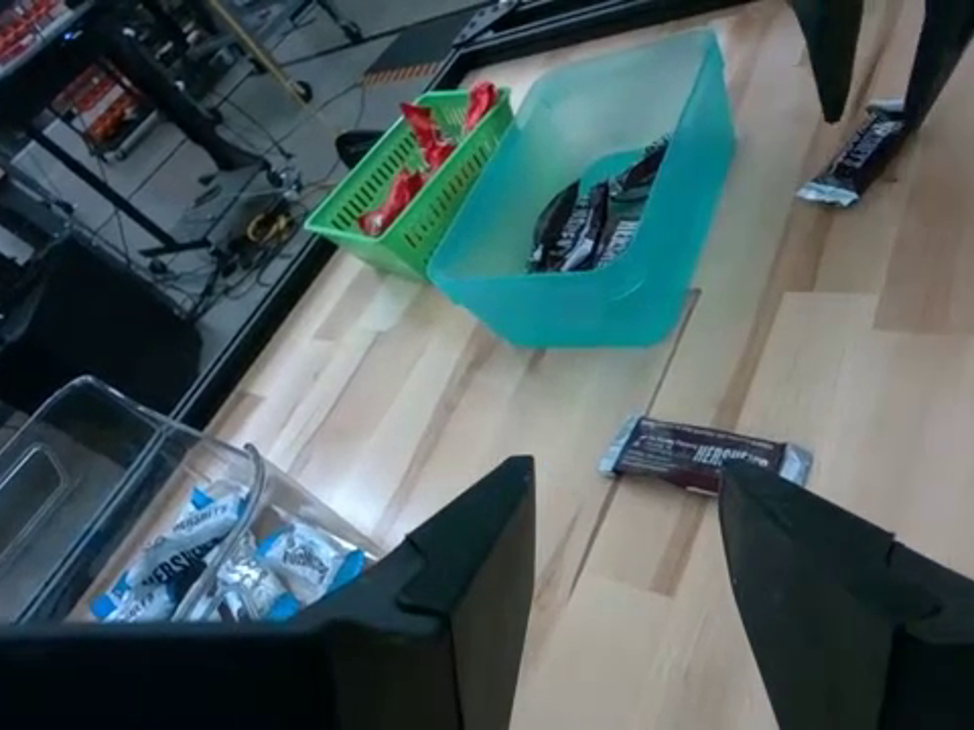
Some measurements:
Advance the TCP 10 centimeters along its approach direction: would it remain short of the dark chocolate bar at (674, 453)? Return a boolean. true
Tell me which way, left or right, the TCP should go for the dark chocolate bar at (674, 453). right
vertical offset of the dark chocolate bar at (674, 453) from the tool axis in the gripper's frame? down 7.4 centimeters
